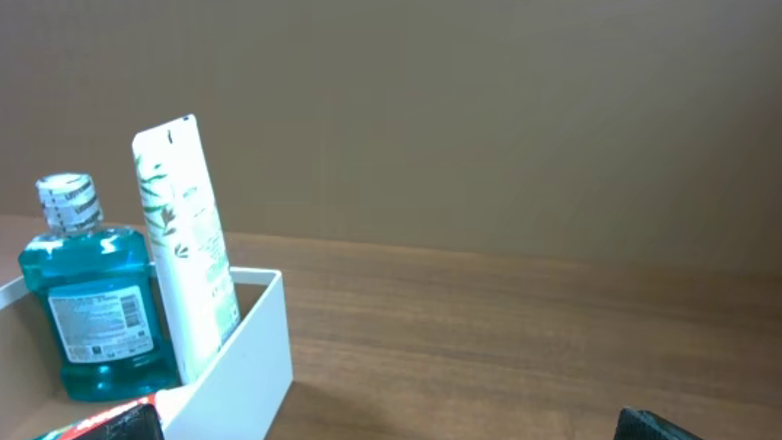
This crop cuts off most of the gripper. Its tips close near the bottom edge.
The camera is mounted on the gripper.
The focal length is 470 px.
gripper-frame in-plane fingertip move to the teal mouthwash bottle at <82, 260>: 21.5 cm left; 6.2 cm down
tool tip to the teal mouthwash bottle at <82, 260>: 30.8 cm
